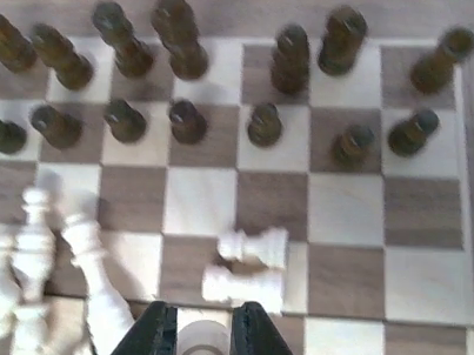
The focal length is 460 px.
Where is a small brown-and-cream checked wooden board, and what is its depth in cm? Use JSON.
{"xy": [405, 320], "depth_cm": 18.0}
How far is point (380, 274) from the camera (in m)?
0.185
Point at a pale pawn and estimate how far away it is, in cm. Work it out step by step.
Position in the image: (266, 248)
Edge pixels: (218, 249), (287, 249)
Span in pixels = 287 - 218 = 69 px
Physical span ≈ 2.8 cm
Depth = focal length × physical span / span in pixels = 460 × 2.8 / 69 = 18.7 cm
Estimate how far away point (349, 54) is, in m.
0.184
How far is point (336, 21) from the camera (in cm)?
17.3
